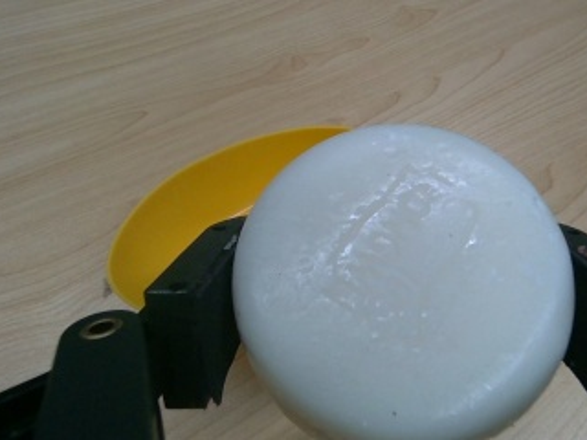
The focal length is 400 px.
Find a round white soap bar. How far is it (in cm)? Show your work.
Position in the image: (406, 296)
Edge pixels: (233, 282), (571, 282)
Apparent size = 571 - 233 = 338 px
True size ≈ 6.1 cm
Depth = focal length × true size / apparent size = 400 × 6.1 / 338 = 7.2 cm
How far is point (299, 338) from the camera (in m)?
0.066
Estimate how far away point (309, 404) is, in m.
0.064
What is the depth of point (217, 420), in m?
0.171
